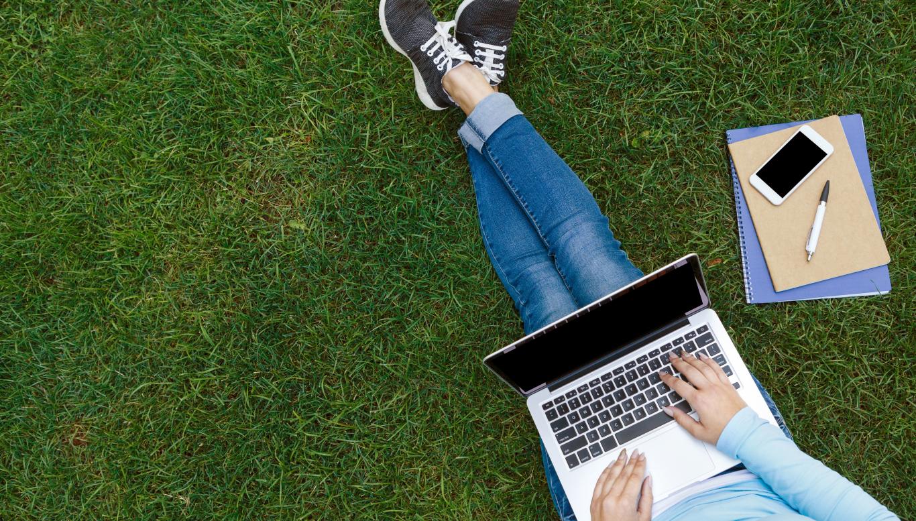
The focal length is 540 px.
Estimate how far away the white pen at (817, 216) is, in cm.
231.2
